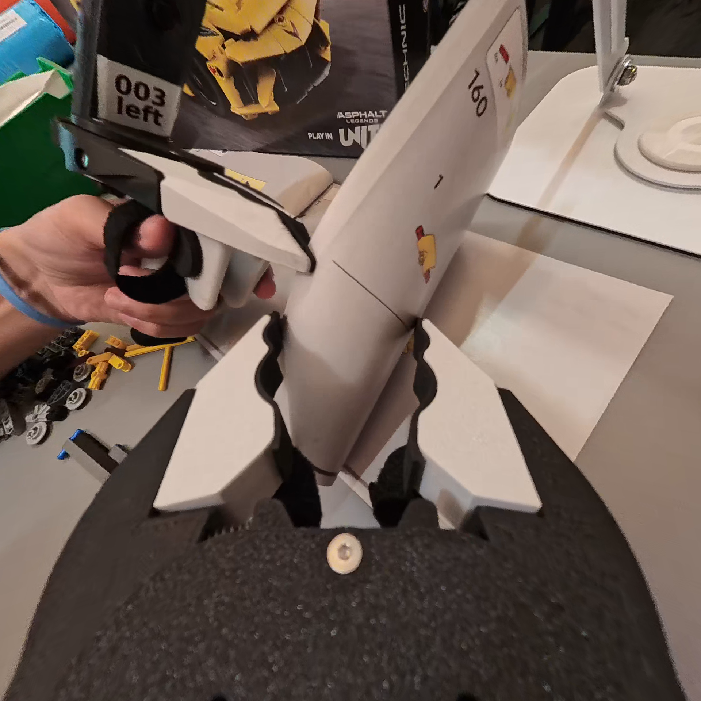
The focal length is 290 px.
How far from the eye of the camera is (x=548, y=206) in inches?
8.13

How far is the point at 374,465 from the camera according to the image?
16.6cm

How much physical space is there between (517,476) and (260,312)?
0.211 m

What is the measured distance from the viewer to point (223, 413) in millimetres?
82

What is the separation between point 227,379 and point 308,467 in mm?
97

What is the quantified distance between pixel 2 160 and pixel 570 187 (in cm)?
57.6

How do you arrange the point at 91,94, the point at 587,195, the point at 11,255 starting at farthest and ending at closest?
the point at 587,195 → the point at 11,255 → the point at 91,94

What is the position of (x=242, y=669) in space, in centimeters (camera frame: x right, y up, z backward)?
(-1.4, -4.2, -3.8)

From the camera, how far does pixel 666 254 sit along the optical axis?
0.572ft

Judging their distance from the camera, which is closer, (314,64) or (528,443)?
(528,443)

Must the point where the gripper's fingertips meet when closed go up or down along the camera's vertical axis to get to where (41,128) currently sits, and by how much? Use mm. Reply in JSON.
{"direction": "up", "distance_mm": 244}

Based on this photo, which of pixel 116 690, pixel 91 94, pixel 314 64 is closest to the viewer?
pixel 116 690

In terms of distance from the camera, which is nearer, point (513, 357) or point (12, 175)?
point (513, 357)

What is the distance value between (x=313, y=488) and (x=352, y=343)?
99 mm

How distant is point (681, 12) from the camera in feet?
3.905

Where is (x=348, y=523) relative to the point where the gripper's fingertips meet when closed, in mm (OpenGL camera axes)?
(0, -109, -7)

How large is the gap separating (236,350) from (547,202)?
0.233 meters

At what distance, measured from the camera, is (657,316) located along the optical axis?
0.520 ft

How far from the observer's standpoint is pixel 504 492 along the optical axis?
6.3 cm

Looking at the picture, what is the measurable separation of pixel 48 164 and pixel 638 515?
0.629m

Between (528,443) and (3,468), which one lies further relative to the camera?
(3,468)

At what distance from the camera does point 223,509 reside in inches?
2.43

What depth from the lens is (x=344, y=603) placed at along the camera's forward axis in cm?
4.4

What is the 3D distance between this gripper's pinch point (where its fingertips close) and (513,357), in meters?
0.099

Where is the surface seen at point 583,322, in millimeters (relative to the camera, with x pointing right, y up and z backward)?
(133, 16, -168)

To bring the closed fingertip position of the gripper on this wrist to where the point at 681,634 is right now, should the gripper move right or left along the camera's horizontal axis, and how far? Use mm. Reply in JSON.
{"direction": "right", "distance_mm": 127}

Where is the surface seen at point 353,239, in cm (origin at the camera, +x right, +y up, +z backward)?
(0.1, 4.2, -11.0)
